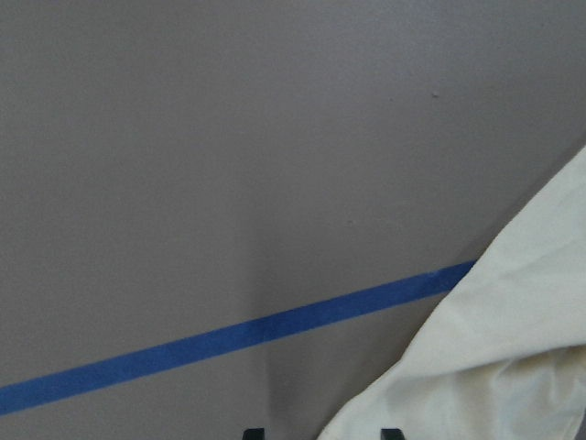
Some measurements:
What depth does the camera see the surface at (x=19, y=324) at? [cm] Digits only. 16
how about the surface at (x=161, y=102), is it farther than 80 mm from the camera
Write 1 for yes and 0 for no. 1
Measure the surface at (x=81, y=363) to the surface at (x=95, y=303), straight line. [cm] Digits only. 2
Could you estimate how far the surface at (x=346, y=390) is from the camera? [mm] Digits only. 173
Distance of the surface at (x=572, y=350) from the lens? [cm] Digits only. 18
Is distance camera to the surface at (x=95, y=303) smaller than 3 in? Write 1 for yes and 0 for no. 0
